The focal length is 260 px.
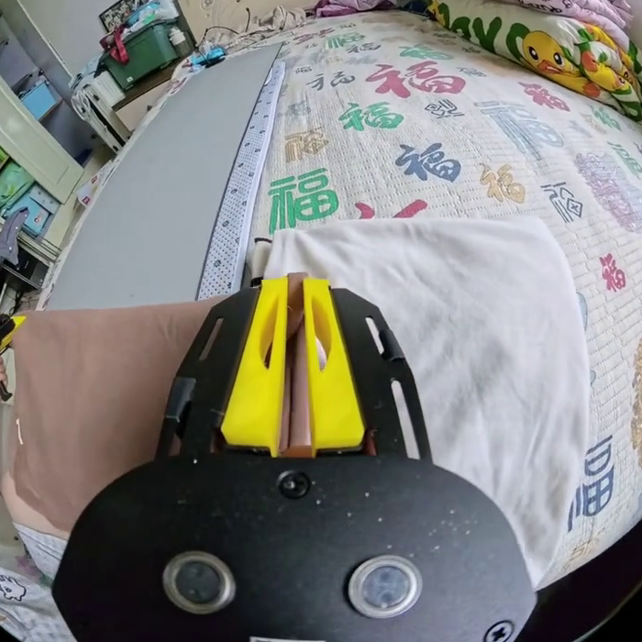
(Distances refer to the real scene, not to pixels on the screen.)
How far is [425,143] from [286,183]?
9.44 inches

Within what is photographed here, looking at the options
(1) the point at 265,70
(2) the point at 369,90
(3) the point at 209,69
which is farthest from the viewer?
(3) the point at 209,69

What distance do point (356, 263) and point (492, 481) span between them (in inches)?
8.32

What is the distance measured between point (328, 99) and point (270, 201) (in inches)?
12.86

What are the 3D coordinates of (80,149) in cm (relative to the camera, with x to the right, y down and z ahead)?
(-260.6, -178.4, 159.8)

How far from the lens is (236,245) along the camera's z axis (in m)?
0.343

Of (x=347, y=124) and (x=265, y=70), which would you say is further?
(x=265, y=70)

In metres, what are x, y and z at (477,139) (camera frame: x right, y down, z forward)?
(0.274, -0.289, 0.325)

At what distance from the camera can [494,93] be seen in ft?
1.204

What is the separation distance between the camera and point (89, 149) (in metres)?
1.713

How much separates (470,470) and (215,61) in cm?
178.0

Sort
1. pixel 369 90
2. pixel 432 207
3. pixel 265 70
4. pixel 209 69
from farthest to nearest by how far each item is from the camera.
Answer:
pixel 209 69
pixel 265 70
pixel 369 90
pixel 432 207

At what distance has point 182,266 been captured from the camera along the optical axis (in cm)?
34.4

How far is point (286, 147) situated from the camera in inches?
15.99

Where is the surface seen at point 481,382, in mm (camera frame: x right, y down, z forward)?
(116, 47, 168)

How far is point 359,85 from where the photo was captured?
444mm

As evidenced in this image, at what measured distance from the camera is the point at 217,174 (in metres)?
0.413

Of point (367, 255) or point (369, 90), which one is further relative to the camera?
point (369, 90)

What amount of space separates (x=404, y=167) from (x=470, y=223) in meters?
0.192

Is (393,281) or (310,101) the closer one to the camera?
(393,281)

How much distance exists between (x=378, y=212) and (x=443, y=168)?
0.435ft

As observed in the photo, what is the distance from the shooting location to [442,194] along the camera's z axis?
1.001ft

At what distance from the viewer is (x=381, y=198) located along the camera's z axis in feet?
1.059
